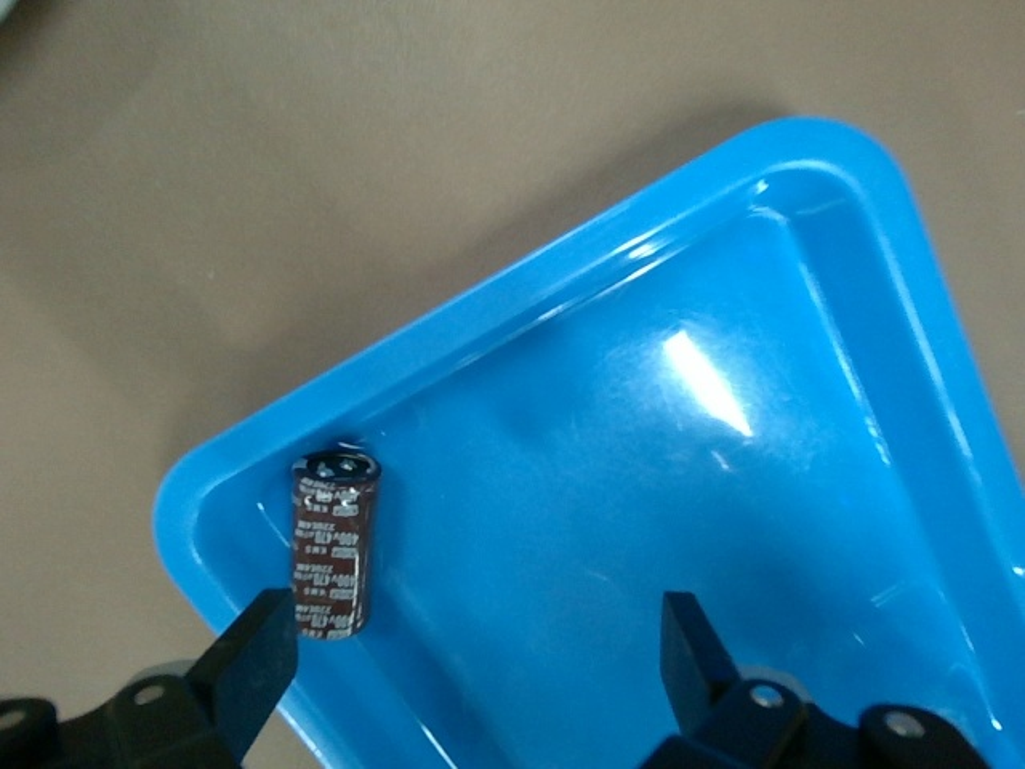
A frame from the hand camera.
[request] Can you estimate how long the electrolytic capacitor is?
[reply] 7 centimetres
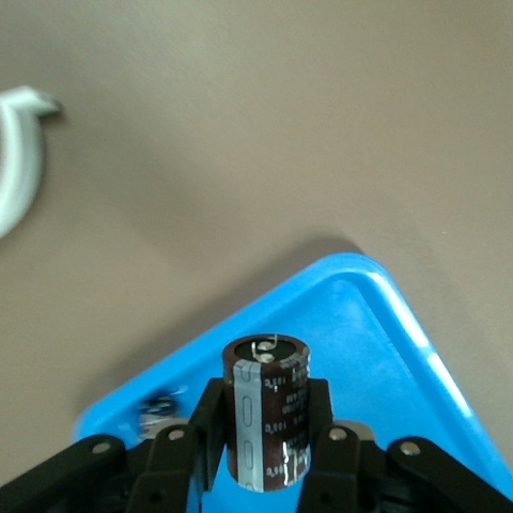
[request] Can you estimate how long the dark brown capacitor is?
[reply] 5 centimetres
